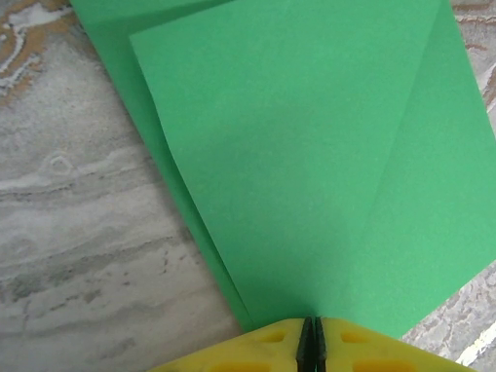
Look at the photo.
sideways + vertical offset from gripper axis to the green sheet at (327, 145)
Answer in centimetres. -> 0.4 centimetres right; 4.3 centimetres up
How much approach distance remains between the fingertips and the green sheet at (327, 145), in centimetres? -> roughly 1.9 centimetres
